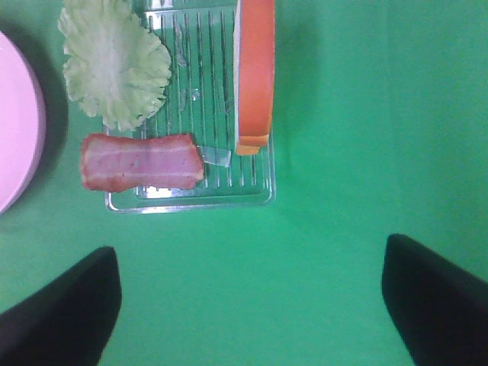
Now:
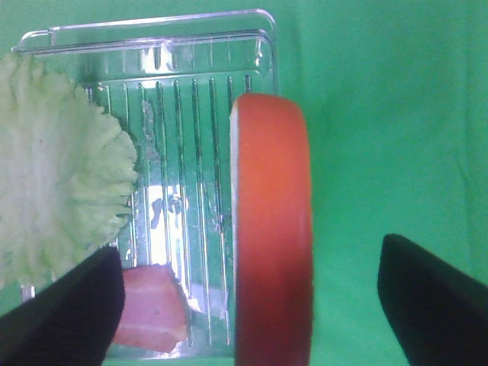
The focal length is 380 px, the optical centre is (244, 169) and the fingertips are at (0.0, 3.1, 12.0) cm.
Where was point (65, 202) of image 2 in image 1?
[125, 84]
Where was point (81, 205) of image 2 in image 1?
[135, 88]
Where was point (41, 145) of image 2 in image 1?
[113, 43]
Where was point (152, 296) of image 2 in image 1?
[180, 153]
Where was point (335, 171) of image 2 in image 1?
[303, 73]
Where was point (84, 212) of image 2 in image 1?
[136, 93]
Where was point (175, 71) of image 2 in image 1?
[197, 5]
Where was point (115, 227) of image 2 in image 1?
[156, 107]
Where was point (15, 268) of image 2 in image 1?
[101, 109]
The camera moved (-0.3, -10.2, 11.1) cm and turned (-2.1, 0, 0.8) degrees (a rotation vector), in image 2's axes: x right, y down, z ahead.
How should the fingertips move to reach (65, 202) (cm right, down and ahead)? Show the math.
Same point in image 1: (125, 84)
Lens distortion: small
Corrected for the turn = (125, 84) rotated by (2.1, 0, -0.8) degrees = (123, 71)
Shift in y = 71 - 202 = -131 px
Pixels from centre = 71 - 169 = -98 px
Depth = (focal length * move down - pixels from centre * move ahead) / shift = (380 * (-10.2) - (-98) * 11.1) / (-131) = (-3876 - (-1087.8)) / (-131) = -2788.2 / (-131) = 21.3 cm
Right of the camera = (x - centre x) * depth / focal length = (65 - 244) * 21.3 / 380 = -10.0 cm
Down from the camera = (y - centre y) * depth / focal length = (202 - 169) * 21.3 / 380 = 1.8 cm
From the fingertips = (right, down, depth) - fingertips = (-10.0, 1.8, 21.3) - (0.0, 3.1, 12.0) = (-10.0, -1.3, 9.3) cm
Between the fingers? no
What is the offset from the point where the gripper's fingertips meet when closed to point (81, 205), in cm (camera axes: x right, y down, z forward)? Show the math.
Same point in image 1: (135, 88)
Lens distortion: small
Corrected for the turn = (135, 88) rotated by (2.1, 0, -0.8) degrees = (133, 75)
Shift in y = 75 - 205 = -130 px
Pixels from centre = 75 - 169 = -94 px
Depth = (focal length * move down - pixels from centre * move ahead) / shift = (380 * (-10.2) - (-94) * 11.1) / (-130) = (-3876 - (-1043.4)) / (-130) = -2832.6 / (-130) = 21.8 cm
Right of the camera = (x - centre x) * depth / focal length = (81 - 244) * 21.8 / 380 = -9.4 cm
Down from the camera = (y - centre y) * depth / focal length = (205 - 169) * 21.8 / 380 = 2.1 cm
From the fingertips = (right, down, depth) - fingertips = (-9.4, 2.1, 21.8) - (0.0, 3.1, 12.0) = (-9.4, -1.0, 9.8) cm
Between the fingers? no
